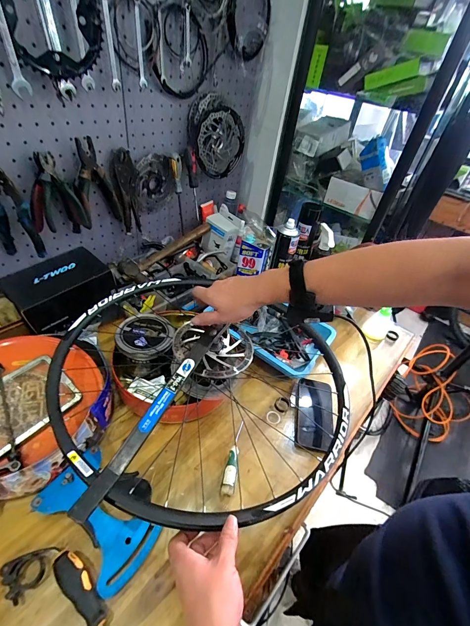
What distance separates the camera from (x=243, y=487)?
0.559 metres

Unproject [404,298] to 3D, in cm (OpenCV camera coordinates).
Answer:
(20.3, -1.7, 35.5)

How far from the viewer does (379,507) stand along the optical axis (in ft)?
4.228

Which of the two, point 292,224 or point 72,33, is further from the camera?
point 292,224

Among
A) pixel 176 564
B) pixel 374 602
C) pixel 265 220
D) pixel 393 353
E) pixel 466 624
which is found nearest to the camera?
pixel 466 624

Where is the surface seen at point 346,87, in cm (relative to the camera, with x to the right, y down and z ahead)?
(30.7, -62.5, 82.4)

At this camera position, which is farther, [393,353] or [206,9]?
[393,353]

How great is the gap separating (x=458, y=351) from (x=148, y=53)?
5.654ft

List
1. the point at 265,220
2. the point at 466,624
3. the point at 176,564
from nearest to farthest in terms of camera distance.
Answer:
1. the point at 466,624
2. the point at 176,564
3. the point at 265,220

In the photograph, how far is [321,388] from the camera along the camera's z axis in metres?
0.718

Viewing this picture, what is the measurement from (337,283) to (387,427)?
1532 millimetres

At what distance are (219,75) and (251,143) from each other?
0.234m

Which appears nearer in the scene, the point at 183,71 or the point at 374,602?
the point at 374,602

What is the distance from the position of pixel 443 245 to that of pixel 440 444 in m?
1.670

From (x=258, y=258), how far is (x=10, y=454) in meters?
0.722

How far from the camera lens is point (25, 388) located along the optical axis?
0.553m

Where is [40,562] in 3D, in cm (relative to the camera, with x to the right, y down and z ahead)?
(-29.0, 37.4, 44.5)

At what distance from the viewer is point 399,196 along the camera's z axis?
96.9 centimetres

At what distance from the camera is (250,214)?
1141mm

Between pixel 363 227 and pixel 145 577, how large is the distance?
3.717 feet

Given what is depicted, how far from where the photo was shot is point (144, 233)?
0.922 metres

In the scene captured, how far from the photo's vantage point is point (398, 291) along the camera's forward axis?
13.78 inches

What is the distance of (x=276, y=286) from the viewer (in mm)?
424
